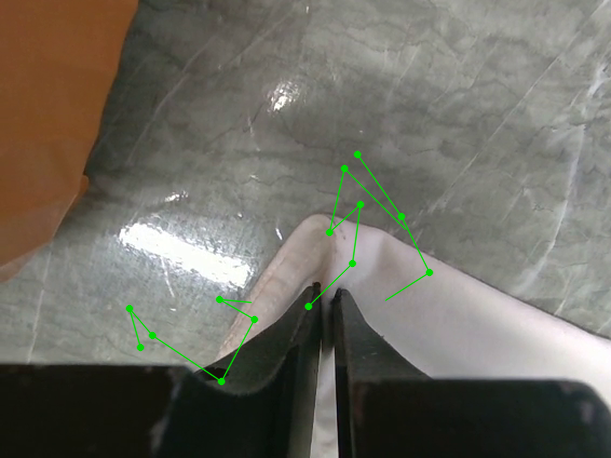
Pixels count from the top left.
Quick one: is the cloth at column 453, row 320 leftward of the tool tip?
No

